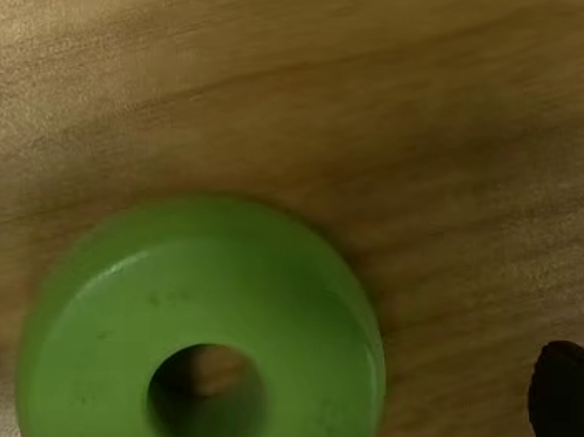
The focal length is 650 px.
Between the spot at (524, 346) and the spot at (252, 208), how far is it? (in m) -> About 0.055 metres, straight-line.
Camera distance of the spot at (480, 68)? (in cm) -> That's 10.5 centimetres.
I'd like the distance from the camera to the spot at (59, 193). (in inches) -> Roughly 3.8 inches from the viewpoint.
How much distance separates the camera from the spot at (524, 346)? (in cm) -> Maybe 11.9 centimetres.
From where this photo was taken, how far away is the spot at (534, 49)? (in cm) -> Approximately 10.7 centimetres.
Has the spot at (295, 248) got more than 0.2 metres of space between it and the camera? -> no
